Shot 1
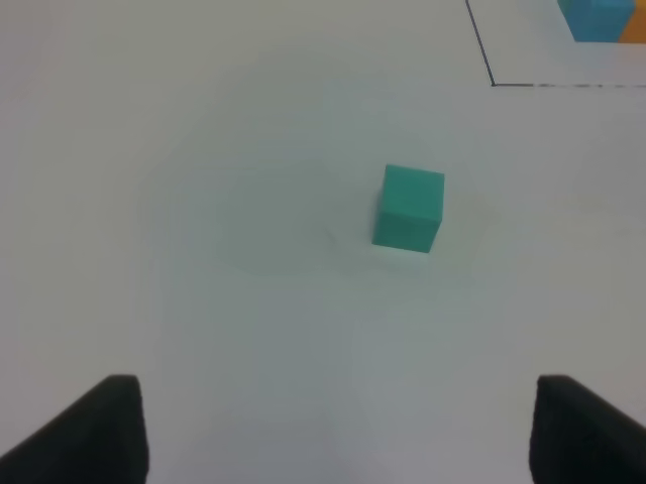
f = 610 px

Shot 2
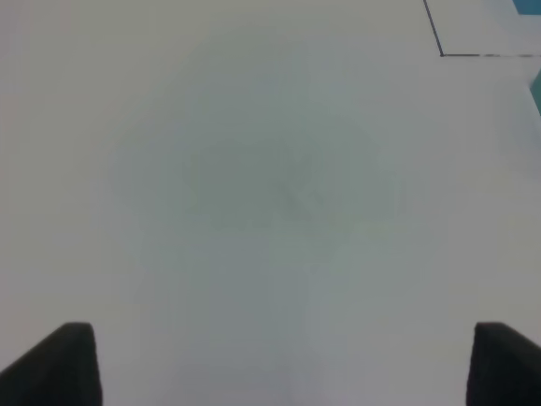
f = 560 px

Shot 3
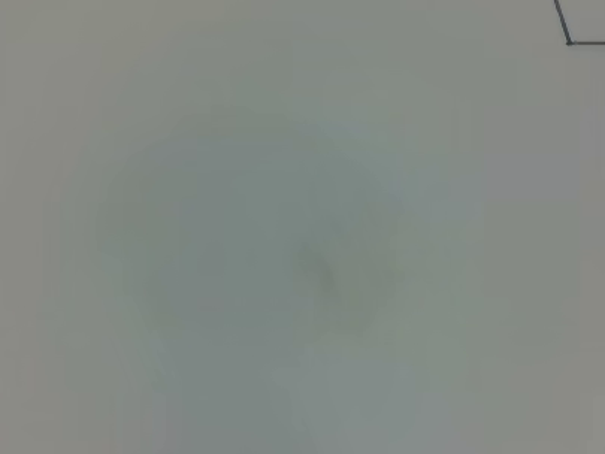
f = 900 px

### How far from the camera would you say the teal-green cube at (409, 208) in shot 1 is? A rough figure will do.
roughly 15 inches

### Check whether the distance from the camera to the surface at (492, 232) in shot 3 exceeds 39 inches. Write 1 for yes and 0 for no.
0

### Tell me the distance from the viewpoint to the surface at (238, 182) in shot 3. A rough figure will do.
roughly 18 inches

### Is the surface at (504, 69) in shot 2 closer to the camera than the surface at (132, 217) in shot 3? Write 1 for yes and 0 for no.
0

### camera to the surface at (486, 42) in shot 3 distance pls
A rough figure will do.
roughly 21 inches

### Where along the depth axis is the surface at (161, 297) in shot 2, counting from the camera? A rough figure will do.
roughly 15 inches

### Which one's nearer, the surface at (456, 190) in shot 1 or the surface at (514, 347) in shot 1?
the surface at (514, 347) in shot 1

